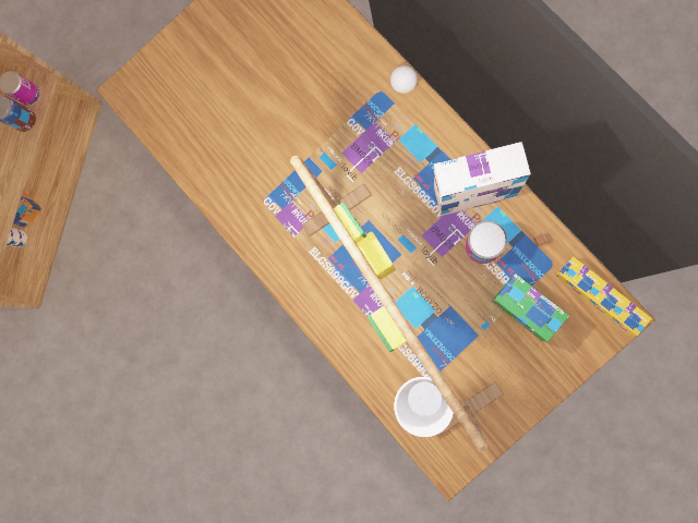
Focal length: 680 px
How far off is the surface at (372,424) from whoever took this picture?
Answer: 2.25 metres
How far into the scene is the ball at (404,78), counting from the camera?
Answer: 1.41 metres
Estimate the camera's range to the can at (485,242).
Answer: 1.30 metres
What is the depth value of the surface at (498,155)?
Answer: 1.20 metres
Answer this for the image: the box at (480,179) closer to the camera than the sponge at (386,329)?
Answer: no
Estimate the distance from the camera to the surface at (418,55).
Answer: 2.19 metres
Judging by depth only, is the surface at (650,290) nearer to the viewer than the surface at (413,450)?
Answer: no
